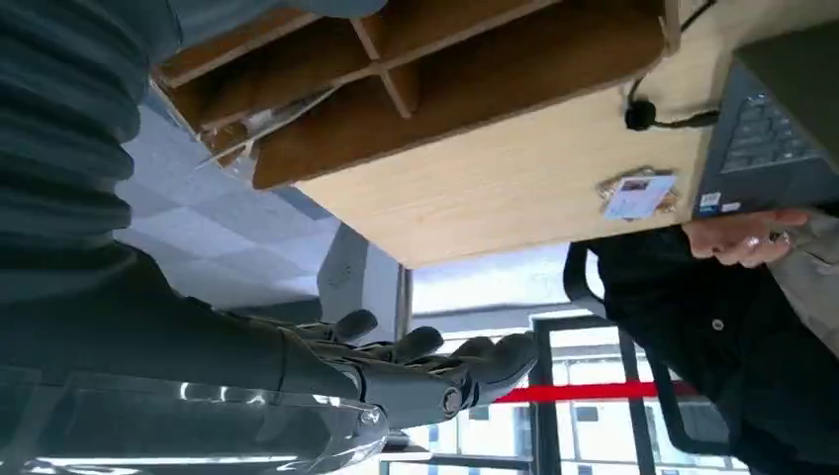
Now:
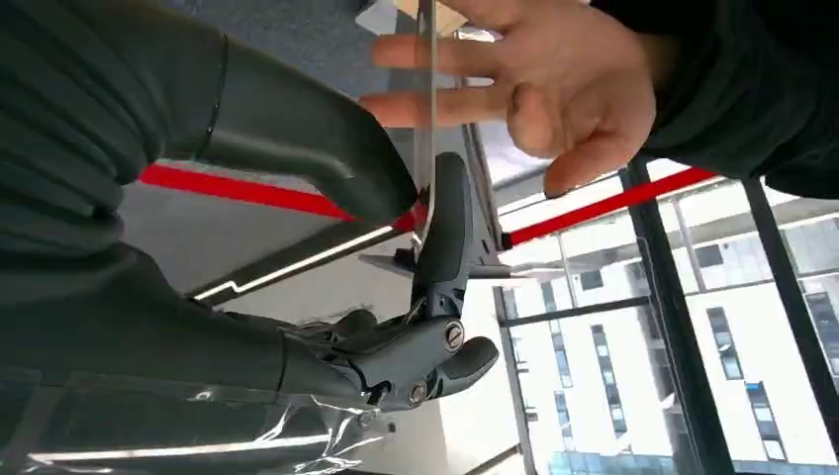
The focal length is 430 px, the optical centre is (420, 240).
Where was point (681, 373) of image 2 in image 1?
out of view
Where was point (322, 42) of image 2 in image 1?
hidden
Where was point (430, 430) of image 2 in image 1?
out of view
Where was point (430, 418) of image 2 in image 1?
out of view
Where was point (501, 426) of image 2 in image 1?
out of view
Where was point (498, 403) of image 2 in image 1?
out of view
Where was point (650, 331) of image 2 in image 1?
out of view
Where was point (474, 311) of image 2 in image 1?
hidden
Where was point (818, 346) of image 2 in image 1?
out of view
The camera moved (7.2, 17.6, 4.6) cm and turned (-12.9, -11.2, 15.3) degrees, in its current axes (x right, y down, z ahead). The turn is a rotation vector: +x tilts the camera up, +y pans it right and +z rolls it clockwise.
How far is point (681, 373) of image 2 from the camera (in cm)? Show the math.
Same point in image 1: out of view, so can't triangulate
Depth ≈ 288.7 cm
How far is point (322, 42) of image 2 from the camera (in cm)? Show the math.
Same point in image 1: hidden, so can't triangulate
Depth ≈ 166.6 cm
